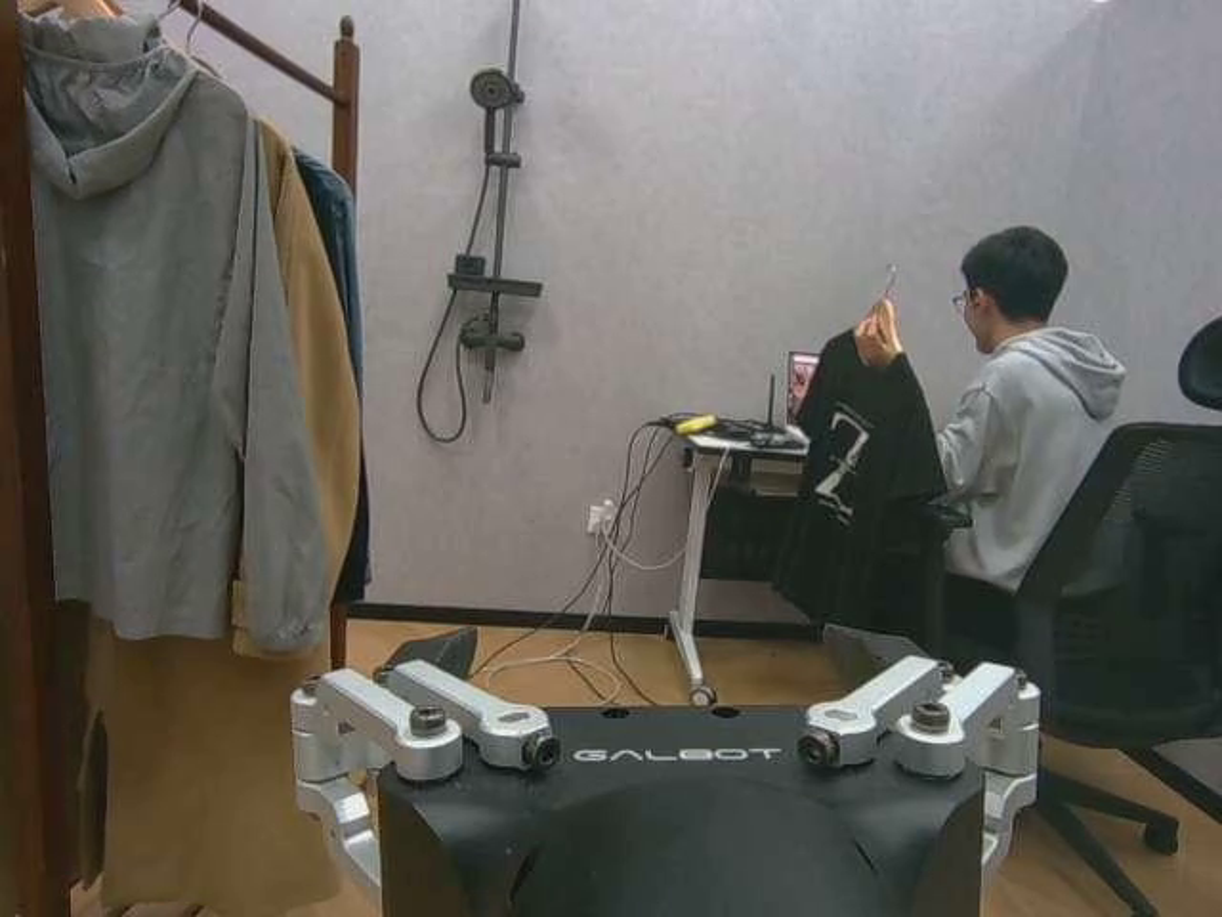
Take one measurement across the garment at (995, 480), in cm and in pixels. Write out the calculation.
Real size ≈ 53.2 cm
Opposite edges: (947, 561), (1082, 335)
Size in the image = √((1082 - 947)² + (561 - 335)²) = 263 px
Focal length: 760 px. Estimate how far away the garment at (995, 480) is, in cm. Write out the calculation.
Distance = focal length · real size / size in the image = 760 · 53.2 / 263 = 153.7 cm
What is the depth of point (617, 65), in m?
2.259
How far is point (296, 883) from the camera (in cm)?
103.1
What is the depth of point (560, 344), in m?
2.398
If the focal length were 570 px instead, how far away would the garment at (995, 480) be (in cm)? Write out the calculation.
Distance = focal length · real size / size in the image = 570 · 53.2 / 263 = 115.3 cm
